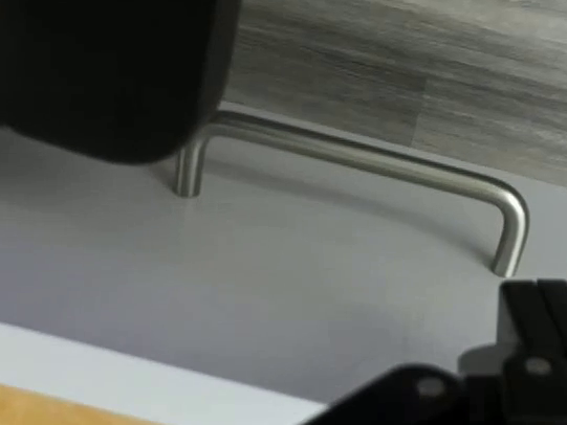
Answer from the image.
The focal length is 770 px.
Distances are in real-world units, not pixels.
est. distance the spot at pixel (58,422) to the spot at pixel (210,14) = 23.6 cm
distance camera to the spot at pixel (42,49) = 18.4 cm
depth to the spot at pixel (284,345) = 19.7 cm
